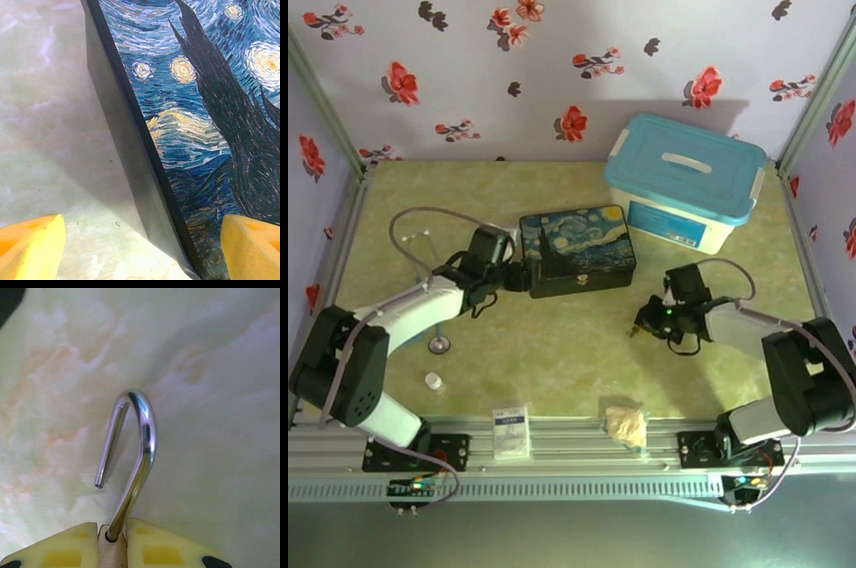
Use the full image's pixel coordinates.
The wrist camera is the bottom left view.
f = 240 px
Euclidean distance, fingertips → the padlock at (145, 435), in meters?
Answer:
0.044
